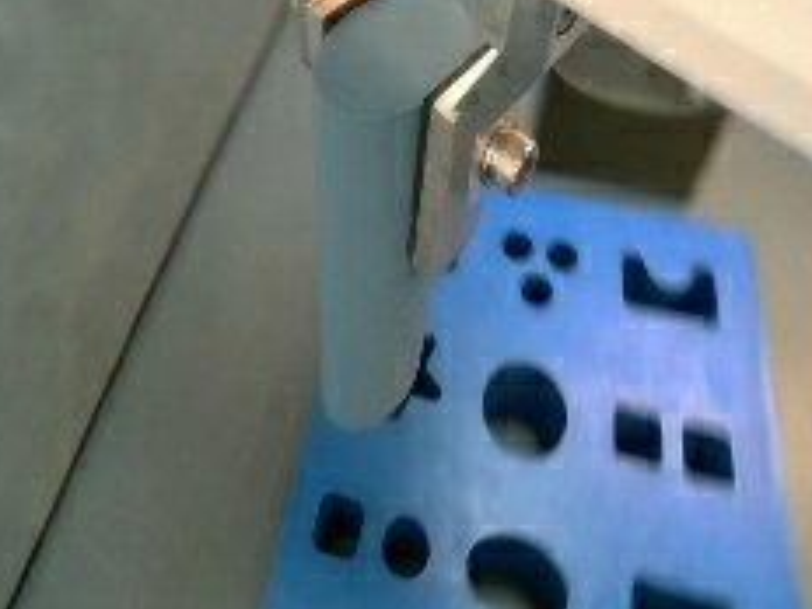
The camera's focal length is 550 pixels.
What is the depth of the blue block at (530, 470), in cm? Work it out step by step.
True size: about 23.1 cm
Edge pixels: (302, 470), (778, 470)
Size in pixels = 778 - 302 = 476 px
Depth = focal length * true size / size in pixels = 550 * 23.1 / 476 = 26.7 cm
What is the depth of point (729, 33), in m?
0.060
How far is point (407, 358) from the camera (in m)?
0.168
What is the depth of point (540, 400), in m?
0.306
